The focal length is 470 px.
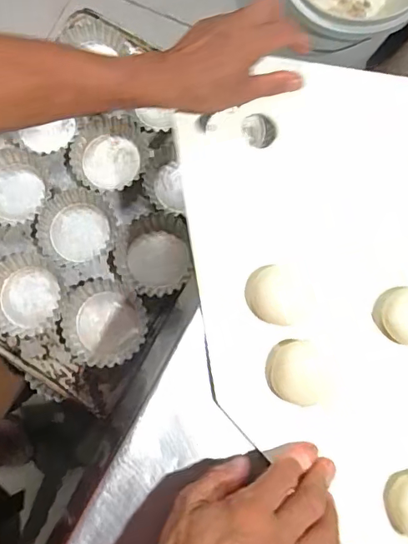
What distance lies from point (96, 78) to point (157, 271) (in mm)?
277

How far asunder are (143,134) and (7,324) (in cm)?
29.1

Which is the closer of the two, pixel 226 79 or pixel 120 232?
pixel 226 79

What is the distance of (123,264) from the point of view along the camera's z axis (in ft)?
1.885

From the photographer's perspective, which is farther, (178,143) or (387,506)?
(178,143)

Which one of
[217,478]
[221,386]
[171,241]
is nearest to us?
[217,478]

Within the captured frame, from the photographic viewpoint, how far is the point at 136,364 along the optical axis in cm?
56.8

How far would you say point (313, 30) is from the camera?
1.045 metres

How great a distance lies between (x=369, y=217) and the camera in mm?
531

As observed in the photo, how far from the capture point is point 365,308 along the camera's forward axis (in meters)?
0.524

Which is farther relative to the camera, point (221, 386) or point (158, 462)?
point (221, 386)

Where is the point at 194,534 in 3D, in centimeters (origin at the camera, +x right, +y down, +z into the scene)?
(-0.9, 17.8, 34.7)

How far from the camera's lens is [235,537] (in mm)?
342

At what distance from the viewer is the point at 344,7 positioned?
3.878 feet

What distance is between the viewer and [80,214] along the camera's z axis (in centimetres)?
59.0

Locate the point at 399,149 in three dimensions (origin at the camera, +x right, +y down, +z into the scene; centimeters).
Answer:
(19.6, -12.8, 50.2)

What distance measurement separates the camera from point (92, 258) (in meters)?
0.585

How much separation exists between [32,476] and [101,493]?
0.835 meters

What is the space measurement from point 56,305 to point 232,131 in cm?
30.9

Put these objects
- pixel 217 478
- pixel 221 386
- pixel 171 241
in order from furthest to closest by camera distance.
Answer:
pixel 171 241 > pixel 221 386 > pixel 217 478

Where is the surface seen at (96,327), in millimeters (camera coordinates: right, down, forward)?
(-134, 67, 577)

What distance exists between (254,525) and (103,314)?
30.6cm

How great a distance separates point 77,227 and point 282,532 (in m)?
0.395
